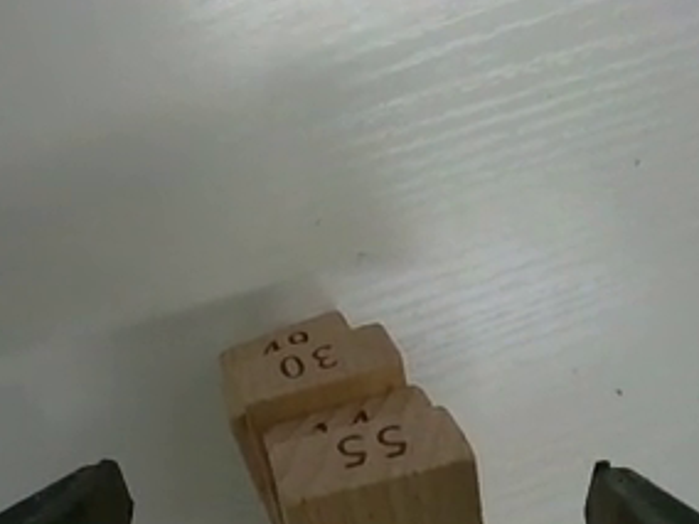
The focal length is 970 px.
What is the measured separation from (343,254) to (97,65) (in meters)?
0.05

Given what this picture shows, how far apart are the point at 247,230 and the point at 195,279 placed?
0.01 metres

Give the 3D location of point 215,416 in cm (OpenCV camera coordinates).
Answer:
(-2.6, 3.0, 18.7)

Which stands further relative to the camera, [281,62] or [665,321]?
[665,321]

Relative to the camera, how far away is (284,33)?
0.17 m

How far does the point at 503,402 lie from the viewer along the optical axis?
0.20m

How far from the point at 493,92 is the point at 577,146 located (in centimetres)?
2.1

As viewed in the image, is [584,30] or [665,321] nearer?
[584,30]

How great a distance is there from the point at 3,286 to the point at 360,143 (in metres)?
0.07

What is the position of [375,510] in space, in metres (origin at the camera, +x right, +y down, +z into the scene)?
(0.003, 0.032, 0.121)

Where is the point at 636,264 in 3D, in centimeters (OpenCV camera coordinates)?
(5.9, 0.1, 19.7)

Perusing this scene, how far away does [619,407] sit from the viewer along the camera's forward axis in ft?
0.68

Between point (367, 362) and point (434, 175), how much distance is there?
0.159ft

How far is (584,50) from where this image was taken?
7.08 inches

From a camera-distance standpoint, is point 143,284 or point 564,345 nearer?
point 143,284

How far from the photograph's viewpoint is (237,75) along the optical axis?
16.8 cm

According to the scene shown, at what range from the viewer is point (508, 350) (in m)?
0.20

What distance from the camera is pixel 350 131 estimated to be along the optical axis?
0.17 m

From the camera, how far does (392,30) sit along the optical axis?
0.562ft

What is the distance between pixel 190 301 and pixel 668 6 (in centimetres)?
10.3

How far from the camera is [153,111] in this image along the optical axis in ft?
0.55
